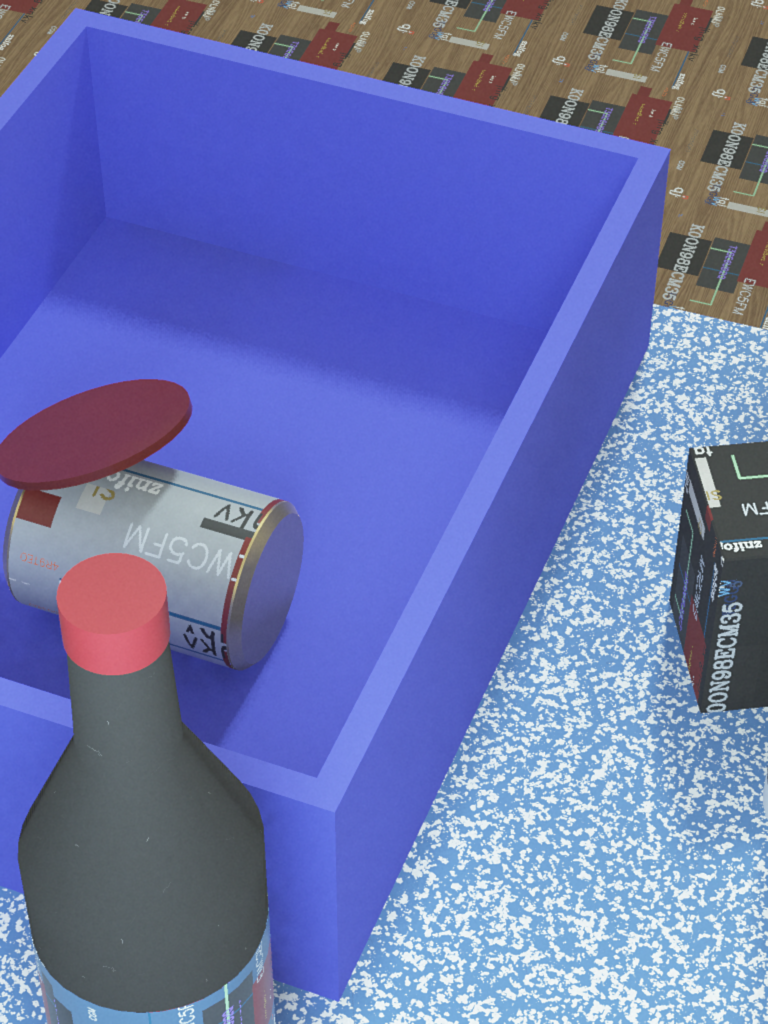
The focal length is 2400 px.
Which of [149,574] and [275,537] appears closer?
[149,574]

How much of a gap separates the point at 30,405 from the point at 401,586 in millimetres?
210

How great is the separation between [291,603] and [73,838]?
35.6 centimetres

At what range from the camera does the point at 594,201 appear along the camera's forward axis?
43.67 inches

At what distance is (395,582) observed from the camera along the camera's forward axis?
1.061 metres

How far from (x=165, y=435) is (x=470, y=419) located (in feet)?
0.653

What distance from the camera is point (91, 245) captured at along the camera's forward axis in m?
1.221

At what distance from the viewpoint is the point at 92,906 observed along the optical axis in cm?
71.0

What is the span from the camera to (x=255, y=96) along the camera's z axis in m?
1.143

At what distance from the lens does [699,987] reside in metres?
0.920

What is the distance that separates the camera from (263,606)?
39.45 inches

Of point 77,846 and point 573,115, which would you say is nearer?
point 77,846

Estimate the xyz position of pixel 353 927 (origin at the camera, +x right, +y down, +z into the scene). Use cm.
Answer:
(-1.2, 15.7, 90.5)

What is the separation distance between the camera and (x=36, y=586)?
3.302 feet

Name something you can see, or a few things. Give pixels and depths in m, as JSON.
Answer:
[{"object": "bottle", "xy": [141, 832], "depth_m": 0.698}]

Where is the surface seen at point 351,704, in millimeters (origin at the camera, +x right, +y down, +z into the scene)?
(-14, 81, 1013)

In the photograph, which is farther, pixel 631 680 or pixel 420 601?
pixel 631 680

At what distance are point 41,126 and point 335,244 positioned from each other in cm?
15.6
